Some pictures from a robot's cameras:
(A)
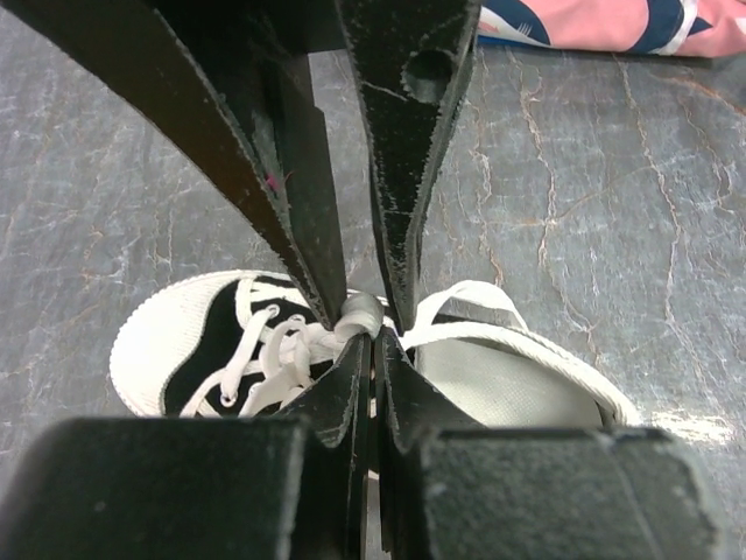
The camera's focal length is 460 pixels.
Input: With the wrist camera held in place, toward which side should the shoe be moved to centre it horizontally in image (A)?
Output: right
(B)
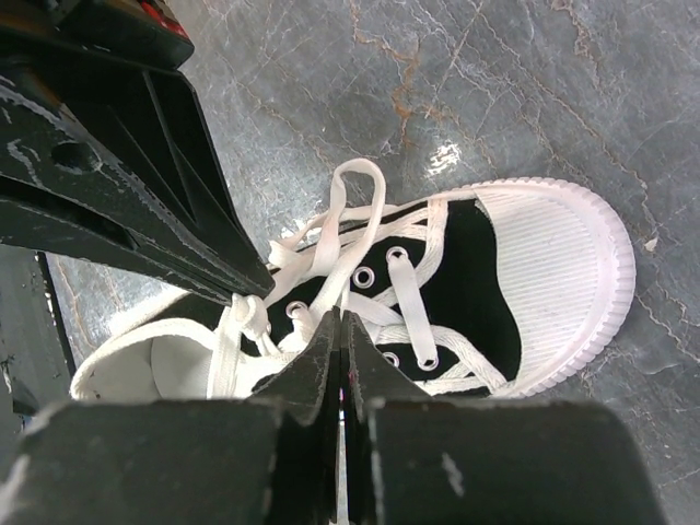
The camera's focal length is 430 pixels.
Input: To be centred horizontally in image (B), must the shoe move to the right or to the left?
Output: left
